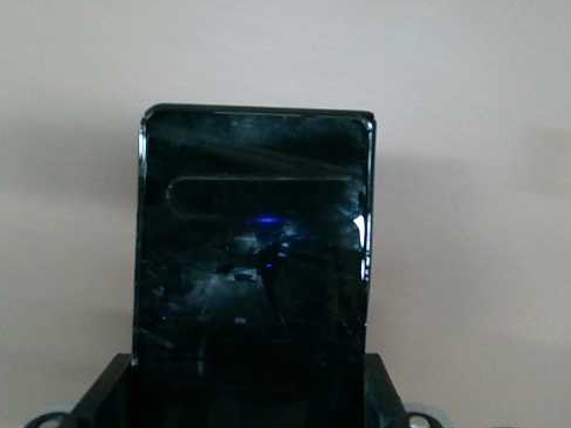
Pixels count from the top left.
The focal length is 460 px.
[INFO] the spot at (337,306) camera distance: 0.13 meters
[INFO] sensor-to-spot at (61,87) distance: 0.18 meters
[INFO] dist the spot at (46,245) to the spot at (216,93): 0.10 meters
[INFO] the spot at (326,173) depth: 0.13 meters
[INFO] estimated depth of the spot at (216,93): 0.19 meters
